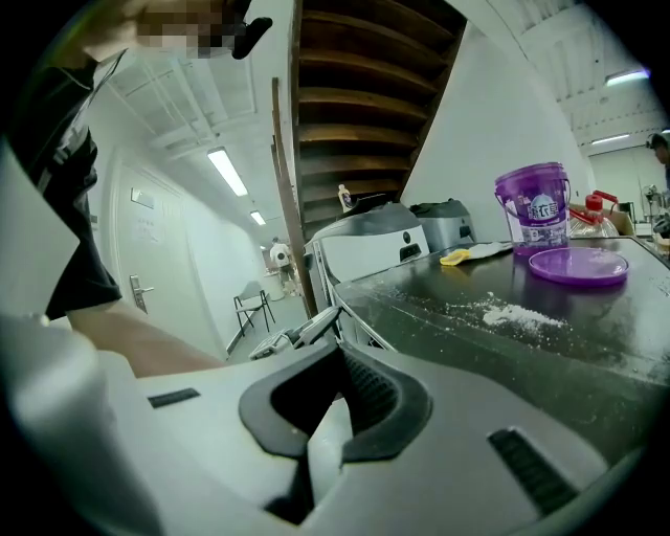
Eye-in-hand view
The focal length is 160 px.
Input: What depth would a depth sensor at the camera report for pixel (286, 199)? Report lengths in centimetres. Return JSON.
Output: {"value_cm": 160}
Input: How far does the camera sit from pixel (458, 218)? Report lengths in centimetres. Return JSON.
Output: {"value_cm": 93}
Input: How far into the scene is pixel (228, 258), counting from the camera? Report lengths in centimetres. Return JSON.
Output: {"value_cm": 257}
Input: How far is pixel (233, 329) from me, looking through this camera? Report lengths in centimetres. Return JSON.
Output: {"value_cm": 205}
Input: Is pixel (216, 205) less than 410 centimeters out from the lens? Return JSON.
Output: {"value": true}
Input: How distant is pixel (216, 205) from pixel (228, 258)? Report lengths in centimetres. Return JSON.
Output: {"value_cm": 99}
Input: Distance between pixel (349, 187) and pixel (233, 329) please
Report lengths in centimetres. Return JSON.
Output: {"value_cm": 249}
